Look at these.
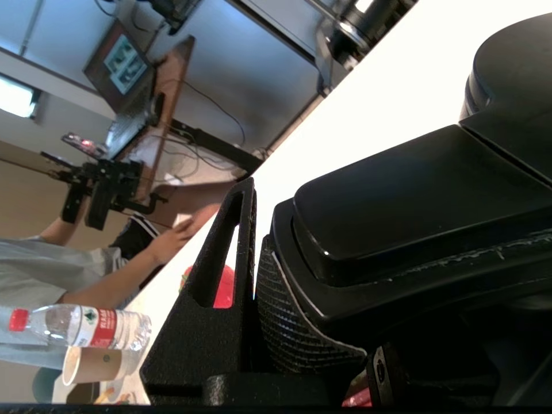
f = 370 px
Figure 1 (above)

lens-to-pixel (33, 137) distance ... 3.39 m
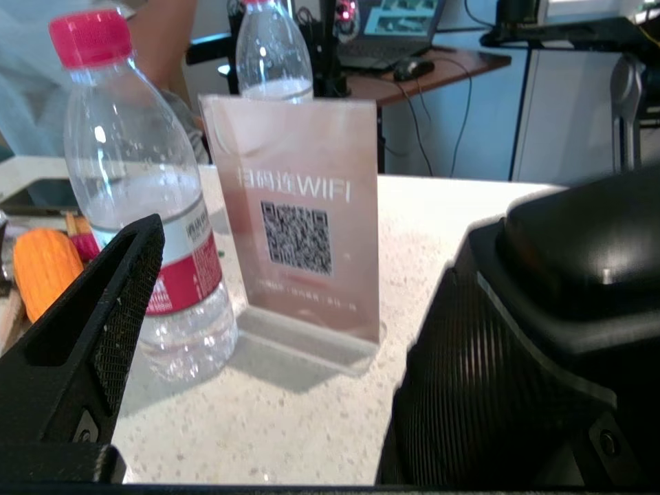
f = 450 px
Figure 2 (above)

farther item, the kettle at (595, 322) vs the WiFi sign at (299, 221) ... the WiFi sign
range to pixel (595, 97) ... 1.45 m
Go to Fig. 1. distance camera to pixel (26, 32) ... 1.36 m
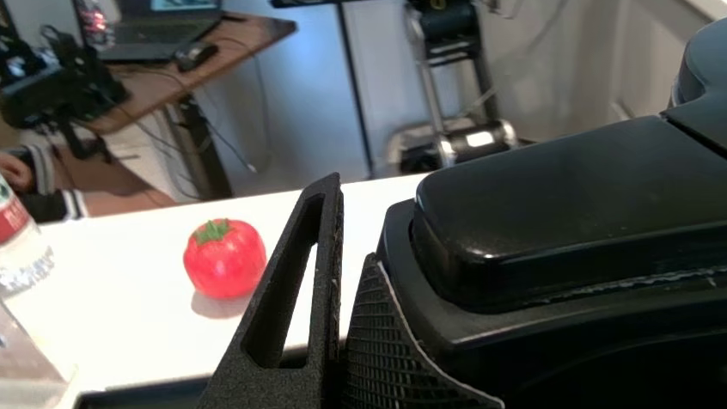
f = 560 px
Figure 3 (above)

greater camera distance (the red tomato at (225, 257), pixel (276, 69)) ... pixel (276, 69)
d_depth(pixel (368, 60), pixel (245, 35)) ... 0.50 m
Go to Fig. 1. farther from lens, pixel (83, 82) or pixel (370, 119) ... pixel (83, 82)
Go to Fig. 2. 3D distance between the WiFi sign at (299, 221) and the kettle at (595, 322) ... 0.20 m
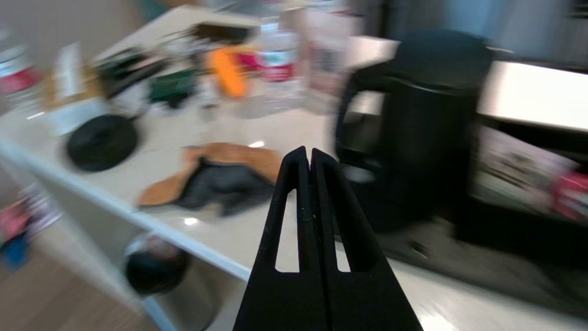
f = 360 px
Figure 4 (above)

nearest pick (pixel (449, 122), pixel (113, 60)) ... pixel (449, 122)
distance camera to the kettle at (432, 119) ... 0.38 m
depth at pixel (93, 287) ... 1.42 m
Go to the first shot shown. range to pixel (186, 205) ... 1.33 m
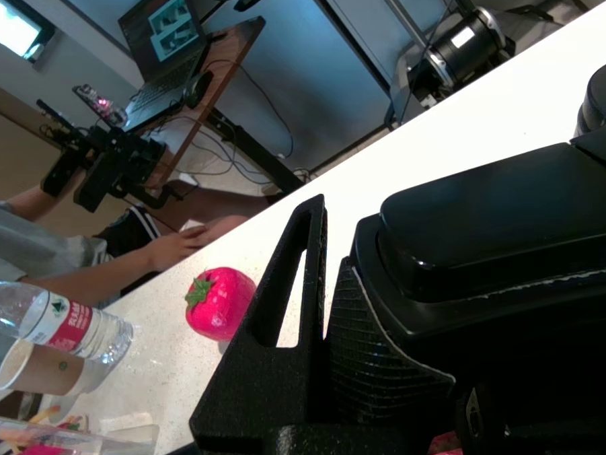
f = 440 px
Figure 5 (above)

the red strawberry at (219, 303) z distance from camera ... 0.44 m
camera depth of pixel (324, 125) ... 1.91 m
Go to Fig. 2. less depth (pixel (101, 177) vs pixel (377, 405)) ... pixel (101, 177)
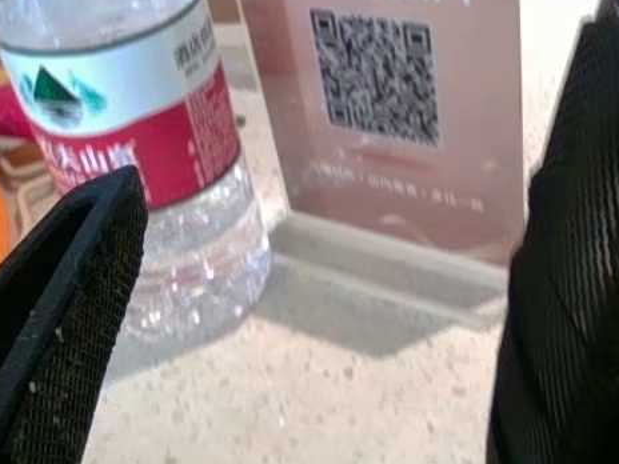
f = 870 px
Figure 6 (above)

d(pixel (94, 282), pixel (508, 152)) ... 0.18 m
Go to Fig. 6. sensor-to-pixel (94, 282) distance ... 0.11 m
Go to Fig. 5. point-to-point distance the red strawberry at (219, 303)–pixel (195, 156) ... 1.25 m
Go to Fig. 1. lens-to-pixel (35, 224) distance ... 2.51 m
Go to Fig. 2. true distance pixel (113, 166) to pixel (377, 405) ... 0.19 m
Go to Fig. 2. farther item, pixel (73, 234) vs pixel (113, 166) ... pixel (73, 234)
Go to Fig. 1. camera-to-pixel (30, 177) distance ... 2.83 m
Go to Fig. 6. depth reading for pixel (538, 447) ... 0.11 m
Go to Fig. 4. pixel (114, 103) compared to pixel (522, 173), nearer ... pixel (522, 173)
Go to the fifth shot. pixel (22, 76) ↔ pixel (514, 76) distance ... 3.93 m
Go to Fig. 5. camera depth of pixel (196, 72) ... 1.22 m
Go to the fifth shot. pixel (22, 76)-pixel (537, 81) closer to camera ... pixel (537, 81)
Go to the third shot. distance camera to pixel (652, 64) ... 1.15 m
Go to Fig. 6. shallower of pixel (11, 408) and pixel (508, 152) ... pixel (11, 408)
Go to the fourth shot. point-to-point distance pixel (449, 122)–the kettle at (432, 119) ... 0.02 m
